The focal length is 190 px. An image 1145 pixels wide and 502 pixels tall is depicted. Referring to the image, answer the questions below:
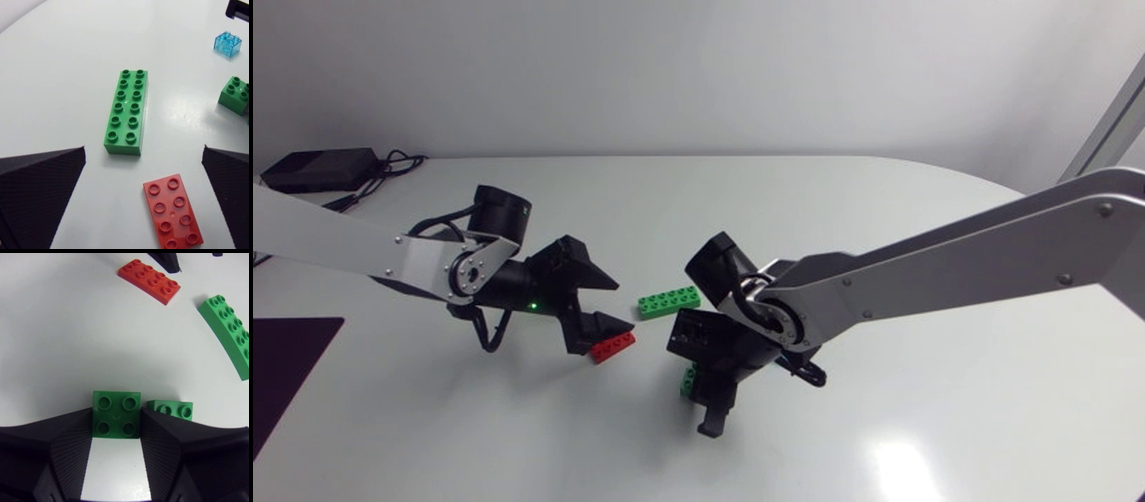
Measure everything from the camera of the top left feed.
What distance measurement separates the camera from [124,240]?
0.135 metres

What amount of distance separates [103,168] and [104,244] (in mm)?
70

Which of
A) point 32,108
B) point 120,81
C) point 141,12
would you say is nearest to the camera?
point 120,81

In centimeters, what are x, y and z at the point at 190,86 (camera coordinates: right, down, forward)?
(7.7, -4.4, 21.1)

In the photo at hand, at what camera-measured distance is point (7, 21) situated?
447mm

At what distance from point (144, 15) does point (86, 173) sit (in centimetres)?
31.1

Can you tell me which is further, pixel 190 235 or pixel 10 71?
pixel 10 71

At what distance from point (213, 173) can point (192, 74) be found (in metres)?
0.159

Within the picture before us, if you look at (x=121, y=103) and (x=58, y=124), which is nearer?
(x=121, y=103)

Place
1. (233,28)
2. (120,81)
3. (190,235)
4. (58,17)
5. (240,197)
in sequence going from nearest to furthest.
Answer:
(240,197) → (190,235) → (120,81) → (233,28) → (58,17)

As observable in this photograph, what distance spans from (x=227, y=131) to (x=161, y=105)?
76 millimetres

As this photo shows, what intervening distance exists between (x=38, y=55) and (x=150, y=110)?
0.779 feet

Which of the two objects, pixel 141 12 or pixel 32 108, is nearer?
pixel 32 108

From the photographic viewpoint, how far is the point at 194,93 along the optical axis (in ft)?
0.671

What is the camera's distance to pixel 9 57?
1.065 ft

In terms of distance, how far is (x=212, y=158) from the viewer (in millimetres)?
97

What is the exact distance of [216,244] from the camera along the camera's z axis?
118mm

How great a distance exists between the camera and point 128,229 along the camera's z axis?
0.140 meters

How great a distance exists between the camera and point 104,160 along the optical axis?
0.177m

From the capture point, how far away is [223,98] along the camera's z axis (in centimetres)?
18.1

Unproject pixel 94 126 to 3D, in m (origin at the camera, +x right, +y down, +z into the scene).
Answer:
(-0.032, 0.003, 0.201)

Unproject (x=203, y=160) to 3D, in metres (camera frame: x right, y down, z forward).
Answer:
(0.048, 0.023, 0.109)
